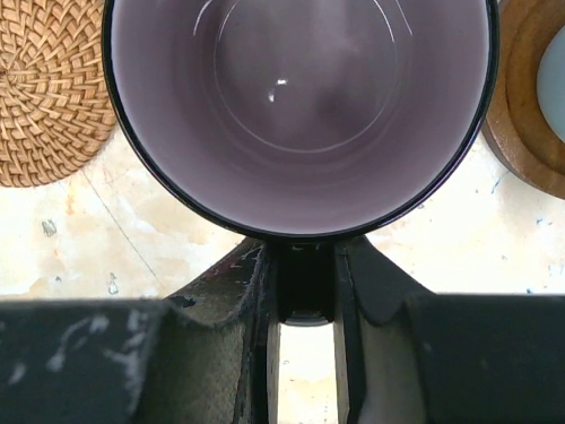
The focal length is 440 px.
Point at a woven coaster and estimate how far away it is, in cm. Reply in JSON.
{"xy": [37, 118], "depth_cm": 18.3}
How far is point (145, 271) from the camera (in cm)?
20.3
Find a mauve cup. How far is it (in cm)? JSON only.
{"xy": [302, 48], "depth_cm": 13.7}
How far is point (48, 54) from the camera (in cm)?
17.8
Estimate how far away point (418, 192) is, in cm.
10.3
